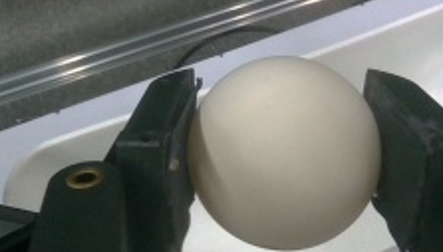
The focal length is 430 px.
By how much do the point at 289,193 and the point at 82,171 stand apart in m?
0.036

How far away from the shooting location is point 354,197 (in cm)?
8.3

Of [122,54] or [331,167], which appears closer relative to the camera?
[331,167]

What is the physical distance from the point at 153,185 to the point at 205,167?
0.60 inches

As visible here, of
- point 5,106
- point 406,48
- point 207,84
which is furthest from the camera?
point 5,106

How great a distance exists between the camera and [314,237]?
84 mm

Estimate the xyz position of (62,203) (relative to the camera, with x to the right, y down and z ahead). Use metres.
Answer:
(-0.022, 0.011, 0.063)

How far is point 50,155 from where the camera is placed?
0.633ft

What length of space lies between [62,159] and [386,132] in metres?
0.154

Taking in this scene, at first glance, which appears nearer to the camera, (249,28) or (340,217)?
(340,217)

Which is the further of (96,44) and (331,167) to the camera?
(96,44)

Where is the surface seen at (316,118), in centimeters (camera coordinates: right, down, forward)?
(1.8, -0.2, 8.0)

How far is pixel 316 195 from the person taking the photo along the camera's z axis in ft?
0.263

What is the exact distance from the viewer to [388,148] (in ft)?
0.274

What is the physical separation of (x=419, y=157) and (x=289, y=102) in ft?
0.080

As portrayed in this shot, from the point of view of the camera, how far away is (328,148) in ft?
0.262

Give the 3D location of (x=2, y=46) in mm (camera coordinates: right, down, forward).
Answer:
(-616, -226, 1220)

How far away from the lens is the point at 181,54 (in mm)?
1161

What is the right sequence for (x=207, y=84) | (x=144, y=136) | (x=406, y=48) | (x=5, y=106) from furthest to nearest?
(x=5, y=106) > (x=207, y=84) > (x=406, y=48) > (x=144, y=136)

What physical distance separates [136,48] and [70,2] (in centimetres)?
29.7

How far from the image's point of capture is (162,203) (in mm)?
74

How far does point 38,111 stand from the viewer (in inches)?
43.89
